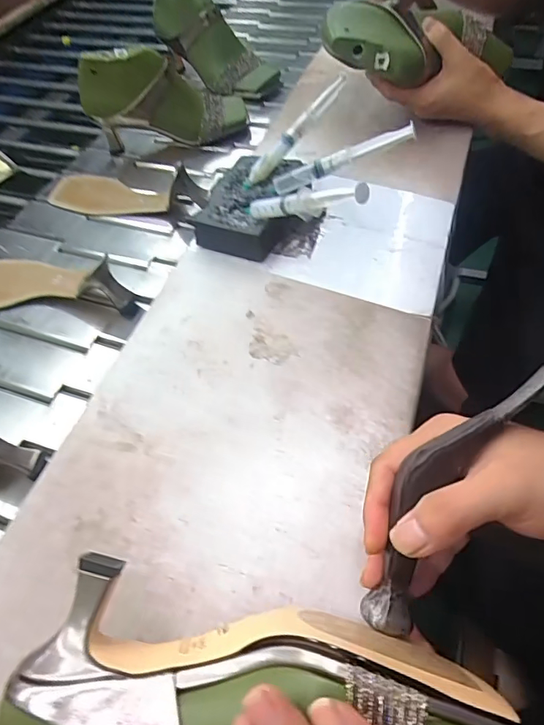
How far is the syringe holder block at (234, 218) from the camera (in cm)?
49.7
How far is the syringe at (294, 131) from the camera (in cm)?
49.8
